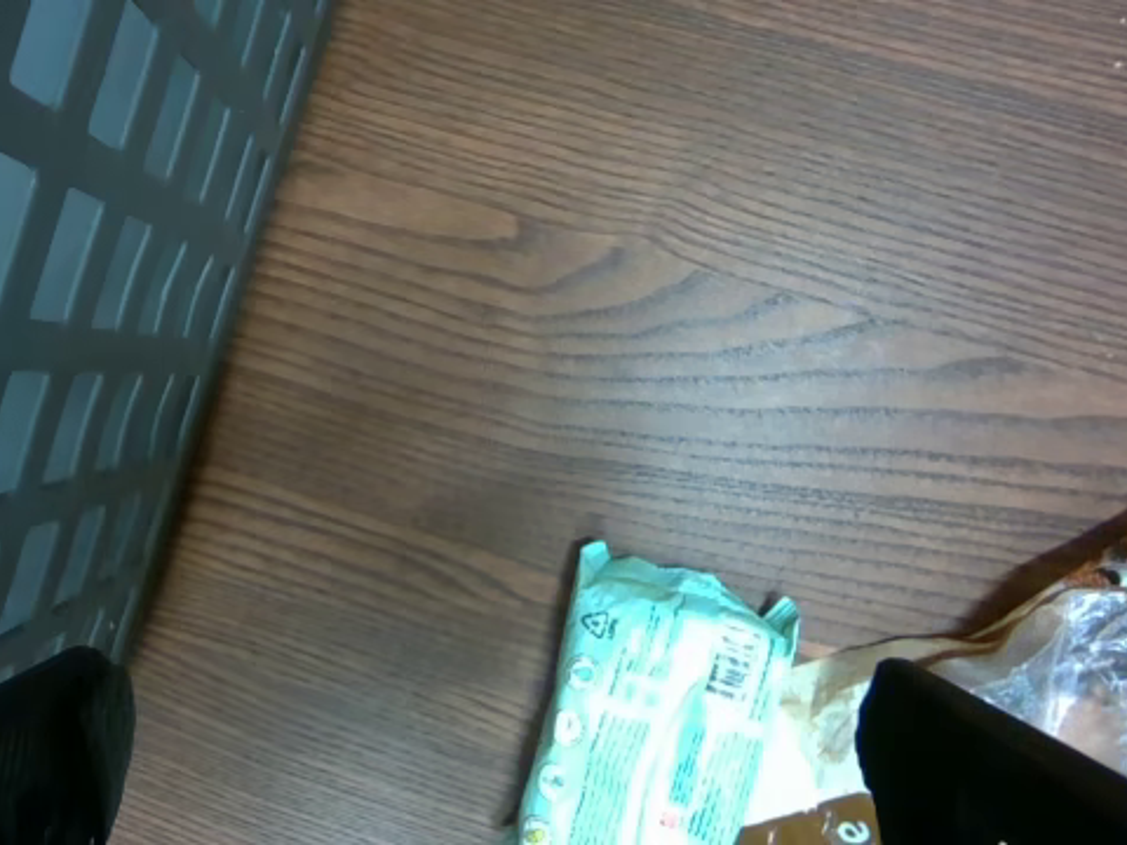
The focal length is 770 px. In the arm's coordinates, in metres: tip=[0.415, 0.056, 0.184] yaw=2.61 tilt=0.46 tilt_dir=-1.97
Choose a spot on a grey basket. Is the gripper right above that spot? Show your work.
Grey basket: pixel (8, 156)
Spot straight below the gripper: (513, 515)
Offset right in the picture ≈ -0.078 m
Offset up in the picture ≈ 0.075 m
Picture right, in the arm's axes = (cos(yaw), sin(yaw)) = (cos(2.61), sin(2.61)) = (-0.862, 0.507)
Picture up, in the arm's axes = (-sin(yaw), cos(yaw)) = (-0.507, -0.862)
Move = offset right × picture right + offset up × picture up = -0.078 × (-0.862, 0.507) + 0.075 × (-0.507, -0.862) = (0.029, -0.104) m
Goal = tip + move = (0.415, 0.056) + (0.029, -0.104) = (0.444, -0.048) m
Distance to move = √(0.029² + (-0.104)²) = 0.108 m
Lined up (within 0.02 m)? 0.108 ≥ 0.02, so no
